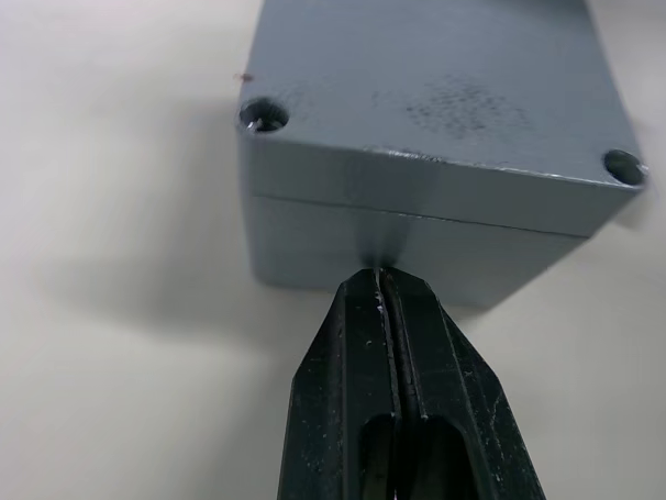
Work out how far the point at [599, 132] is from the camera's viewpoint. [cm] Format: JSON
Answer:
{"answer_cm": 8.0}
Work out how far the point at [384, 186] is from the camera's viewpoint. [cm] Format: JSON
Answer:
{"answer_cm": 7.4}
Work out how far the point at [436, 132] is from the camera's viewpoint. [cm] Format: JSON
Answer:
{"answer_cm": 7.0}
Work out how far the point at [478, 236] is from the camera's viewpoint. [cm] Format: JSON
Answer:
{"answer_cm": 8.5}
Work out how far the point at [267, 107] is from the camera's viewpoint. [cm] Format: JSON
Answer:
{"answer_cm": 7.0}
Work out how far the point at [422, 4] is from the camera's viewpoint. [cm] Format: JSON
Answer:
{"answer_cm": 9.5}
